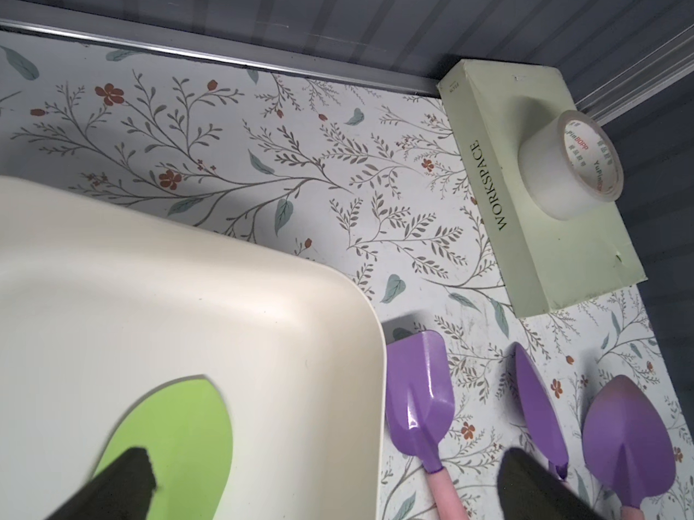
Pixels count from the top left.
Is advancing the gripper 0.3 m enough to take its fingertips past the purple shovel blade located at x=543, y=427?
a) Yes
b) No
a
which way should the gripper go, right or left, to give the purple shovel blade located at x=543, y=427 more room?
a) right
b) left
b
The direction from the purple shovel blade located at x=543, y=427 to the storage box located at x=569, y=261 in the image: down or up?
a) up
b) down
a
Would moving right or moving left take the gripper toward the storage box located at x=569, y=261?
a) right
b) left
a
